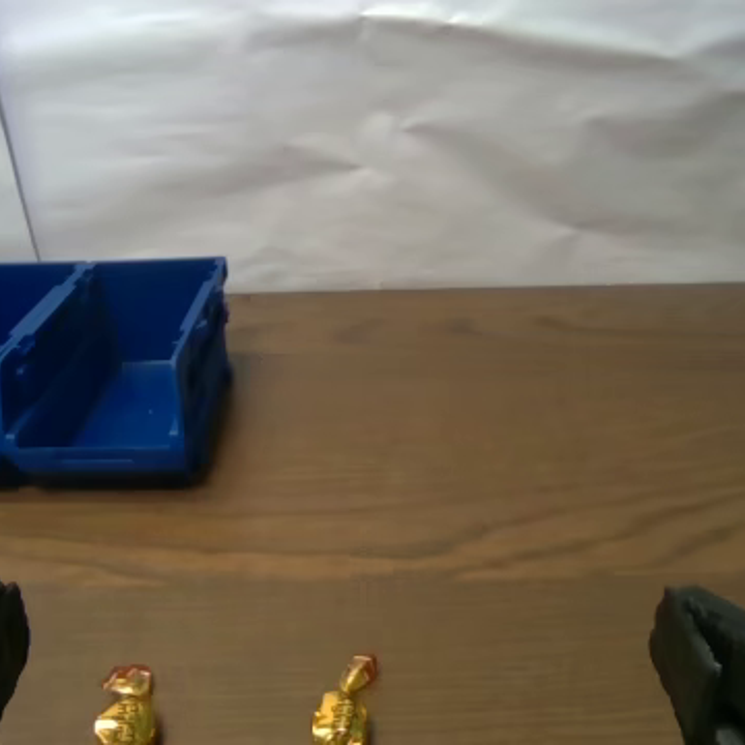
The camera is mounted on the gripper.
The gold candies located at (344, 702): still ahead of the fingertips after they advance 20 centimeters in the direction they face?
no

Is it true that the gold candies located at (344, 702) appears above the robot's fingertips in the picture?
No.

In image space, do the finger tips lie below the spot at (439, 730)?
No.

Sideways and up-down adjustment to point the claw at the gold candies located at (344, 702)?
Just 0.3 centimeters to the left and 15.2 centimeters down.

